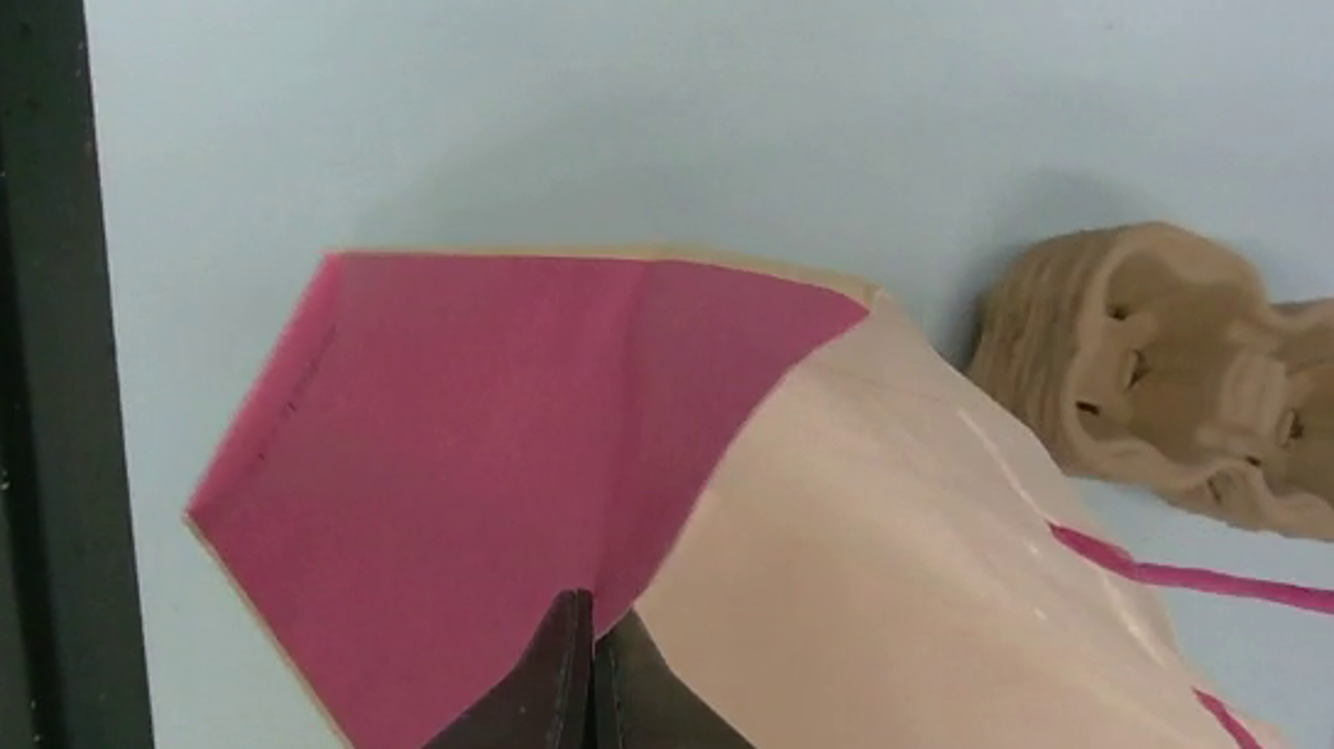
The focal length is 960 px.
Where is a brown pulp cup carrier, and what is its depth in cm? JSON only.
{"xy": [1136, 341], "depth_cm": 44.5}
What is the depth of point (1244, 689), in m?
0.582
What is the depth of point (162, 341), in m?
0.367
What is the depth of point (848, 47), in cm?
43.2
